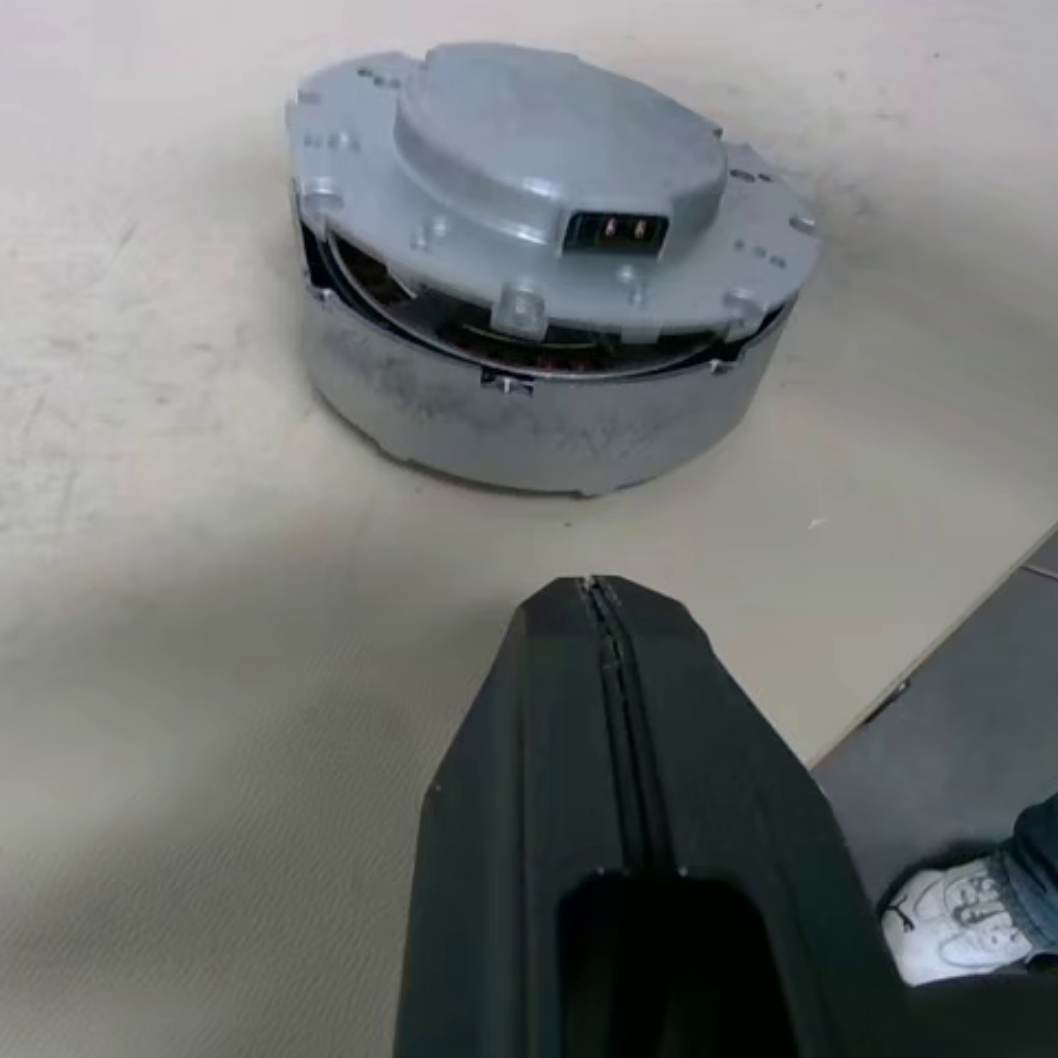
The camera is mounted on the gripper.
estimated width of the motor housing - 8.4cm.
the motor housing distance to camera - 13.9cm.
true length of the lid - 9.0cm.
